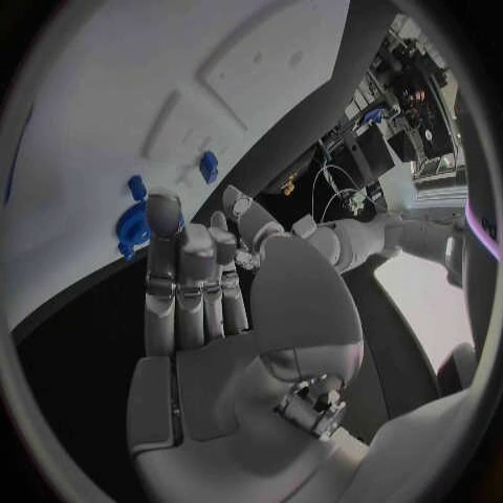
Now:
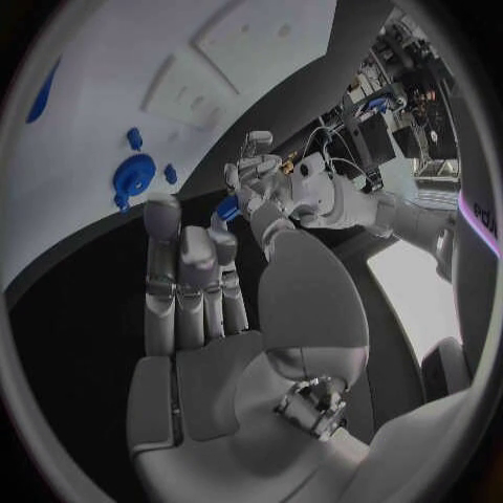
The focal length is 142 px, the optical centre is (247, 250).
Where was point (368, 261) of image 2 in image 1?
[375, 271]
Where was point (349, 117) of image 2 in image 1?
[346, 134]
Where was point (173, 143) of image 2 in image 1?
[179, 187]
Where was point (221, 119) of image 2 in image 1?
[228, 158]
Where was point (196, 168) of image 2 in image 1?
[202, 206]
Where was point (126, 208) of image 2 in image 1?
[131, 255]
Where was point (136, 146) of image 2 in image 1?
[139, 196]
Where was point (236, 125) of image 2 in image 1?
[242, 161]
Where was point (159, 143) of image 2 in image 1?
[164, 188]
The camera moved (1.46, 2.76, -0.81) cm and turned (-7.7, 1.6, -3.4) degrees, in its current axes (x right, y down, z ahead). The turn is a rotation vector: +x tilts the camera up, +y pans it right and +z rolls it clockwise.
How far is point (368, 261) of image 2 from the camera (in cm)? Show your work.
Same point in image 1: (375, 271)
Lens distortion: too large to triangulate
Estimated depth ≈ 180.5 cm
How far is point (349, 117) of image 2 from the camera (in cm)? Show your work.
Same point in image 1: (346, 134)
Lens distortion: too large to triangulate
Estimated depth ≈ 70.2 cm
